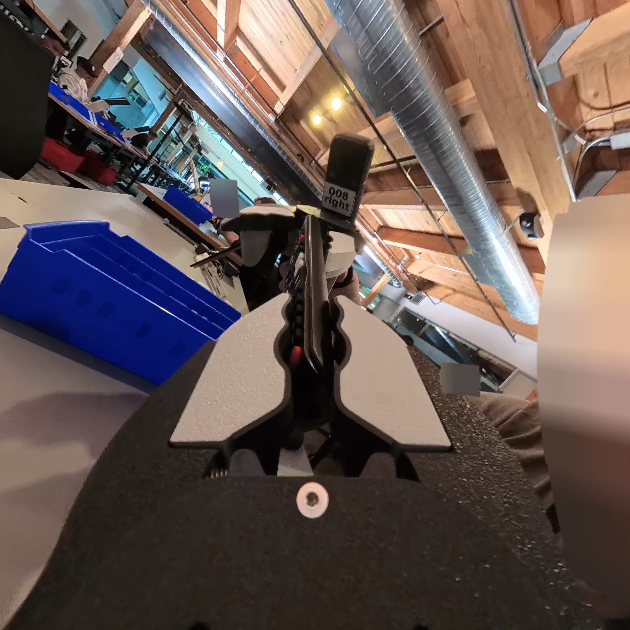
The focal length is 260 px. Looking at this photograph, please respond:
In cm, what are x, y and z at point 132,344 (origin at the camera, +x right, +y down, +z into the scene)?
(-22.8, 3.7, 33.1)

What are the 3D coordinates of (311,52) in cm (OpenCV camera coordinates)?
(-4.1, -315.3, 318.1)

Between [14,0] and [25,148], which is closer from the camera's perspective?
[25,148]

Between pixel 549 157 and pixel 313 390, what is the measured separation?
3.198 meters

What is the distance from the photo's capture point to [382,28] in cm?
184.6

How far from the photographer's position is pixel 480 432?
0.218 ft

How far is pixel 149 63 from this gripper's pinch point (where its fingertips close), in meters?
7.444

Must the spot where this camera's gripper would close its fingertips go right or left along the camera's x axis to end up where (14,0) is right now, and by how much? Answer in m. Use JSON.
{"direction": "left", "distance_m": 1.852}

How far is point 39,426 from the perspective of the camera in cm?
22.5

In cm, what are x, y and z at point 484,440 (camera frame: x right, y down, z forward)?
(4.1, 3.1, 6.4)

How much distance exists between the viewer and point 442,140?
2300 mm

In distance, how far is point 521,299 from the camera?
3.469 m

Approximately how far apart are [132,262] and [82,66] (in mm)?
5720

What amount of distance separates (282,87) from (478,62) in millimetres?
4355

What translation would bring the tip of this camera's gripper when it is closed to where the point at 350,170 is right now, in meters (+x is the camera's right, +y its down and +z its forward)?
(0.039, -0.145, 0.136)

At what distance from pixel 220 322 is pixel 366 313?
490 millimetres

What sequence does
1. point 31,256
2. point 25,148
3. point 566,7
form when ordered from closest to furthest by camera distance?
point 31,256, point 25,148, point 566,7

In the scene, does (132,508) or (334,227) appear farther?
(334,227)

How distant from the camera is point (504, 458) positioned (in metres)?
0.061

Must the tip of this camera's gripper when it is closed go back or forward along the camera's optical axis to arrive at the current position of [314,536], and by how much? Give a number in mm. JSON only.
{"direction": "back", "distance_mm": 100}

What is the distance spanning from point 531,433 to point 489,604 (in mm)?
435

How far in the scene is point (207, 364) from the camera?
85 millimetres

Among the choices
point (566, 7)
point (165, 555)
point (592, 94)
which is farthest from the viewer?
point (592, 94)

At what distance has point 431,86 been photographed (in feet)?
6.749

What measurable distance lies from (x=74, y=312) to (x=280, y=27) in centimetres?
531.4

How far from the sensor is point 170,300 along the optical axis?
502 millimetres

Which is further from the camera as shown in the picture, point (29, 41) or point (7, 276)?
point (29, 41)
